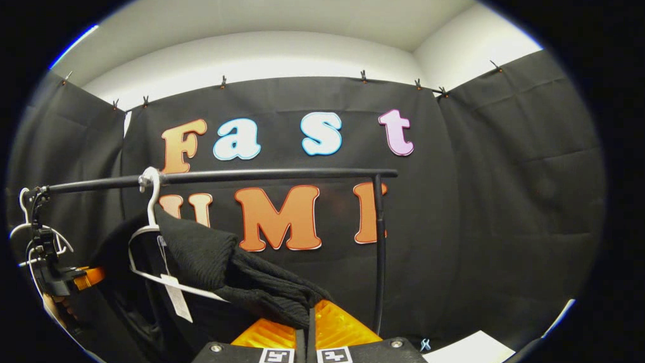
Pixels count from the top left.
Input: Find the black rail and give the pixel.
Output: (249, 175)
